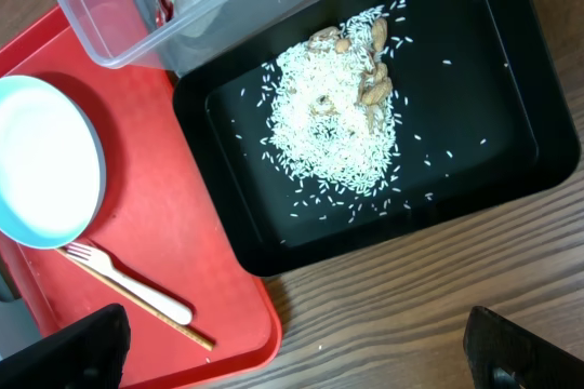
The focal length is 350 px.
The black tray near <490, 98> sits two hundred fifty-eight millimetres from the gripper's fingertips.
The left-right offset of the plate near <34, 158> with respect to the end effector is two hundred ninety-three millimetres left.
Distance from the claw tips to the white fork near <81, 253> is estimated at three hundred eighty-five millimetres.
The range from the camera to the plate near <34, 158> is three hundred eighty-six millimetres.
